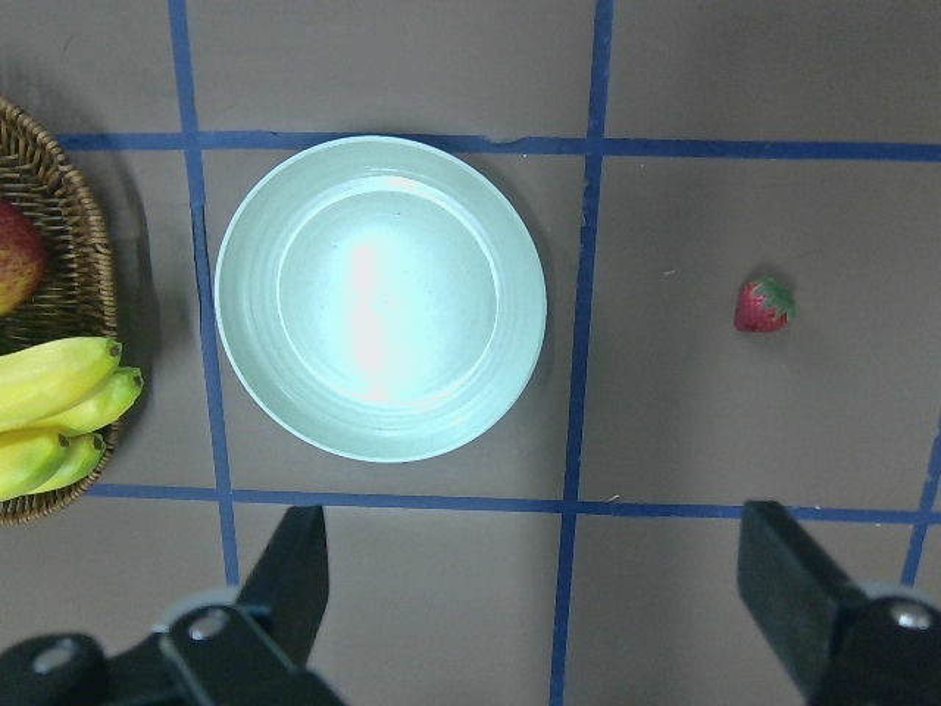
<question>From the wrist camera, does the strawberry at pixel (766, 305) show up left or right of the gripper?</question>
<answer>Right.</answer>
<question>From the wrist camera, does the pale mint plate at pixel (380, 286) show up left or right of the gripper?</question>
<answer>Left.</answer>
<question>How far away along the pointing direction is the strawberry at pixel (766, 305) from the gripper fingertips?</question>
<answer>24.8 centimetres.</answer>
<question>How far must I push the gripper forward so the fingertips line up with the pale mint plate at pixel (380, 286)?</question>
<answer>27.2 centimetres.</answer>
